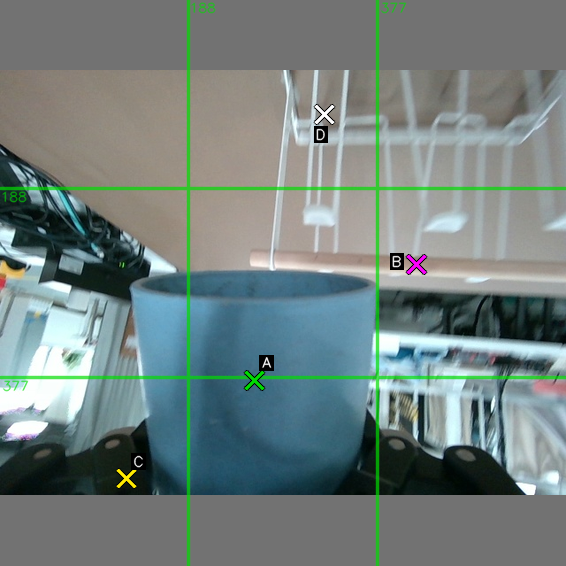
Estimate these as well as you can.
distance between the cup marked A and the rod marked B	197 millimeters
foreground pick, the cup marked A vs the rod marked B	The cup
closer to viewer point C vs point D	Point C
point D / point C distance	347 millimeters
